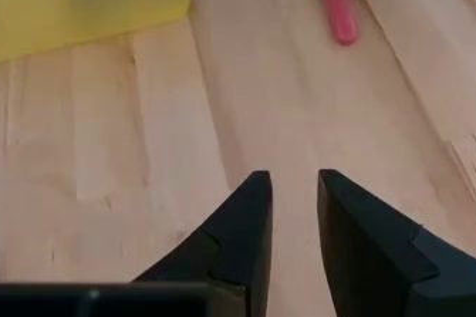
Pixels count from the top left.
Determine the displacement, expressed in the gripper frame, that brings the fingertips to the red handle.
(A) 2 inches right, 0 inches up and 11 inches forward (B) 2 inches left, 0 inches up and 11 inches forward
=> A
